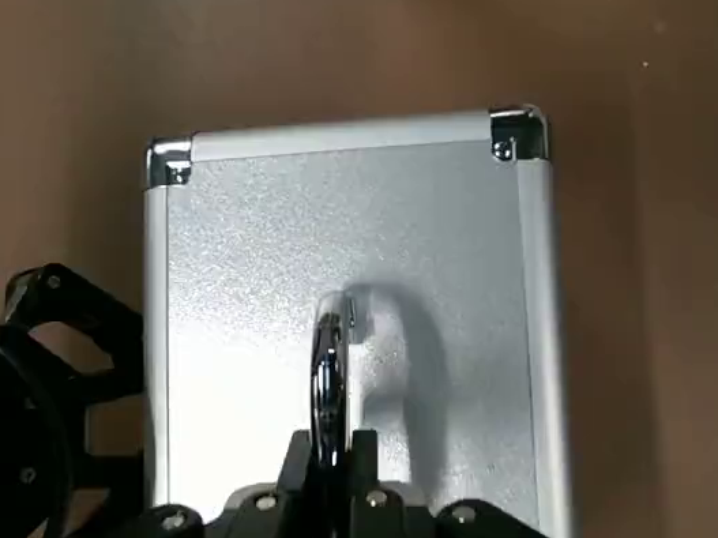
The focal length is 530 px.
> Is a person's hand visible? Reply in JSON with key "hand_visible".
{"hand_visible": false}
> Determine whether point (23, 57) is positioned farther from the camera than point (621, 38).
Yes.
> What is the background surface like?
It is a plain brown surface.
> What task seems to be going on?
A black gripper seems to be grasping the handle of a silver case.
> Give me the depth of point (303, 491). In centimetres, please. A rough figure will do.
12 cm.
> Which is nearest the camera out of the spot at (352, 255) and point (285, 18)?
The spot at (352, 255).
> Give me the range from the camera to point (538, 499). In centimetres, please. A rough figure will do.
18 cm.
